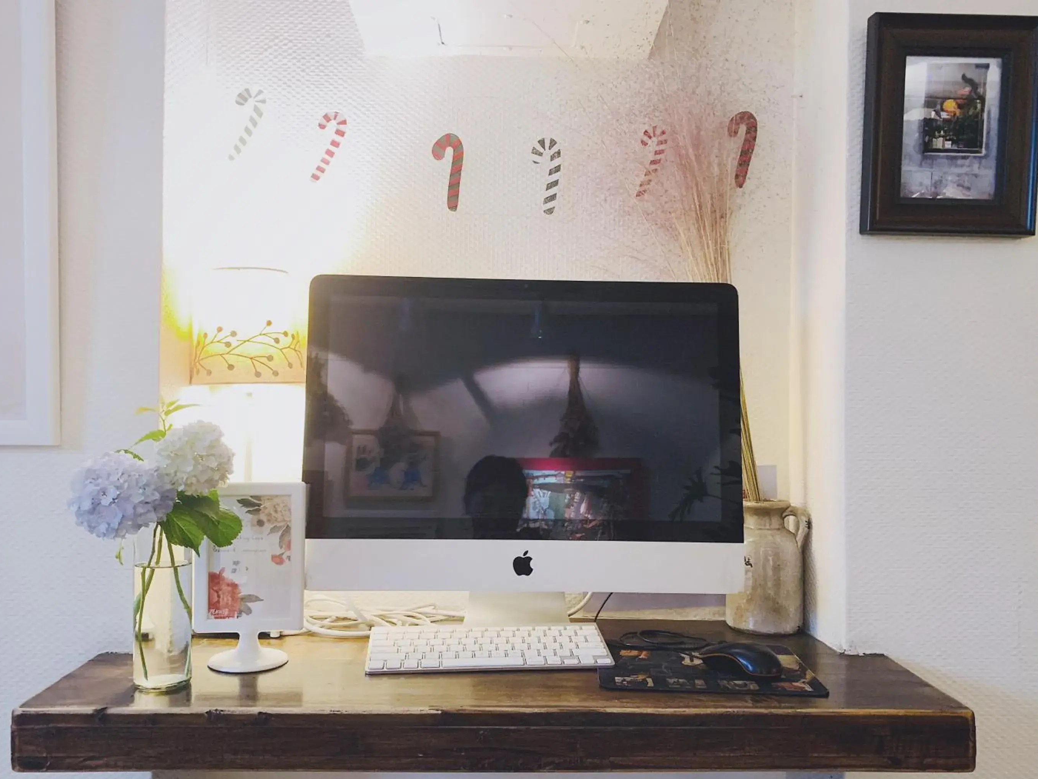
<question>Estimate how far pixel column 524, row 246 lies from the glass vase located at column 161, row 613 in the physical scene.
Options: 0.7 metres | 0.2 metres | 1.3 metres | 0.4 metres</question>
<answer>0.7 metres</answer>
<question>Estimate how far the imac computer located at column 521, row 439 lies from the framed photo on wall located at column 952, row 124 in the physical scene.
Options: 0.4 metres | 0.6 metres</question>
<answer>0.6 metres</answer>
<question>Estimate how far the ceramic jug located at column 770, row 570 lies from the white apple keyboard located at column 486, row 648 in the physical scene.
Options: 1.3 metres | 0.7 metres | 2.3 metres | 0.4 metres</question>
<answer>0.4 metres</answer>
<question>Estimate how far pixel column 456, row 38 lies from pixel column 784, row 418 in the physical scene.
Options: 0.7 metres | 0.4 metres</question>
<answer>0.7 metres</answer>
